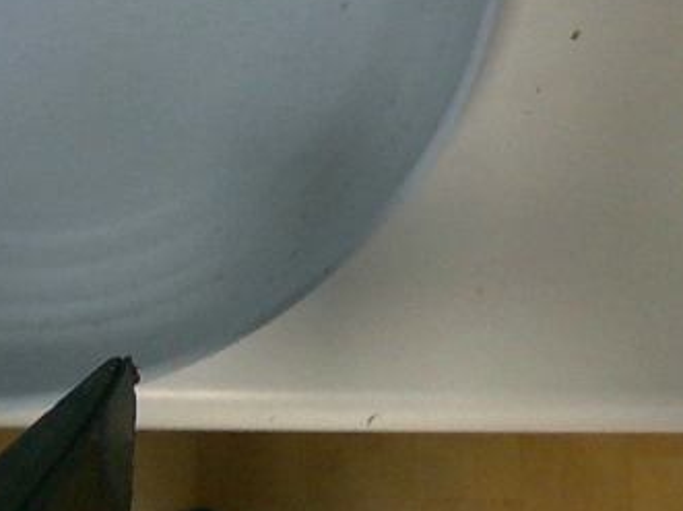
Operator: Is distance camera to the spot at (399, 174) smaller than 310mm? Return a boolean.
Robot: true
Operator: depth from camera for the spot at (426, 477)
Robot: around 938mm
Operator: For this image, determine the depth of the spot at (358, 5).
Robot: around 200mm
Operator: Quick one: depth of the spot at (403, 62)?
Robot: around 193mm
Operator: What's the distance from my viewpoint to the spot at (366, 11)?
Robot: around 199mm
